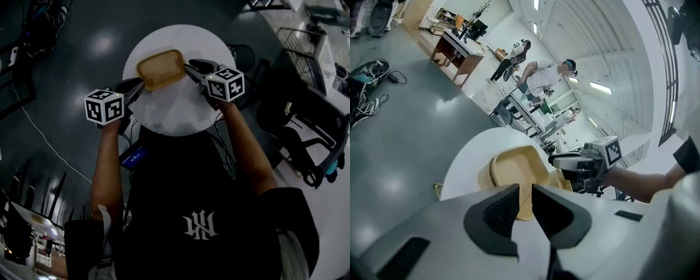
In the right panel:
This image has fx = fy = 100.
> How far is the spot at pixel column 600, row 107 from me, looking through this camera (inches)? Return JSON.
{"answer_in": 141.1}
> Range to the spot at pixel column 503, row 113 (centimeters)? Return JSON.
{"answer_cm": 135.6}
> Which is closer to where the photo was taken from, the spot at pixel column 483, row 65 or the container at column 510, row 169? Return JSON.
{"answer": "container at column 510, row 169"}
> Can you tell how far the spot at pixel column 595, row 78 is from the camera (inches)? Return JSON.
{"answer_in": 103.8}
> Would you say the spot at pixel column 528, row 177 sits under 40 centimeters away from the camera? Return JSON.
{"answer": true}
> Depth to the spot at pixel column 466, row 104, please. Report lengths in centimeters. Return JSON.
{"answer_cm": 102.8}
